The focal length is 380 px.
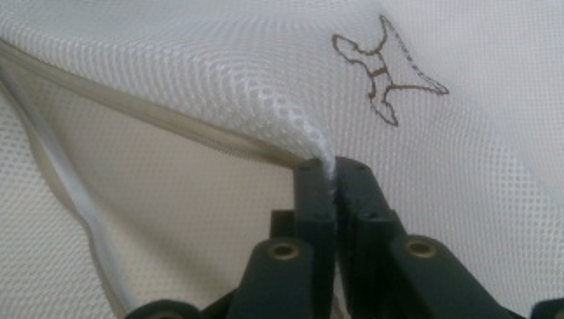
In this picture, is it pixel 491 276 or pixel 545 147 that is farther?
pixel 545 147

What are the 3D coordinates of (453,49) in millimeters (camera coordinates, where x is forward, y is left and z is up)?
(280, -128, 82)

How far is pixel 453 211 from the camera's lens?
0.22 metres

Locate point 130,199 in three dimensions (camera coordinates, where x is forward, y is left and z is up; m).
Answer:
(0.215, 0.085, -0.023)

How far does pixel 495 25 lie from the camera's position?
0.29 metres

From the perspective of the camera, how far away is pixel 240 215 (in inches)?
8.36

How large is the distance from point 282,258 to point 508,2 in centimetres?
33.7

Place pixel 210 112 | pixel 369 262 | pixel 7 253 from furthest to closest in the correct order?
pixel 7 253 → pixel 210 112 → pixel 369 262

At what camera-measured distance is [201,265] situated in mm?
209

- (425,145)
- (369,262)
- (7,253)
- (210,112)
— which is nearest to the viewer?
(369,262)

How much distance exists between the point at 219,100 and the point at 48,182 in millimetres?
146

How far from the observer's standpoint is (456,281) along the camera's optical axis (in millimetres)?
60

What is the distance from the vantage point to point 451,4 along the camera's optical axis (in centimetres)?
29.8

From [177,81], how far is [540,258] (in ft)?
0.71

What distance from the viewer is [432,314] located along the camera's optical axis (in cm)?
5.4

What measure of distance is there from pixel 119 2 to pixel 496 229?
0.834ft

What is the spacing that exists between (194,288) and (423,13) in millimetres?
256

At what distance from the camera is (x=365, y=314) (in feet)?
0.26

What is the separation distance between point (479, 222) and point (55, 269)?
0.23m

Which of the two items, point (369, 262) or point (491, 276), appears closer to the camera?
point (369, 262)

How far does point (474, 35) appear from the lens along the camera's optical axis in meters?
0.29

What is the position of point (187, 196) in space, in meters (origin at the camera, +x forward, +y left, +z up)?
(0.216, 0.053, -0.021)

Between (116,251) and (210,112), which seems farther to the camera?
(116,251)
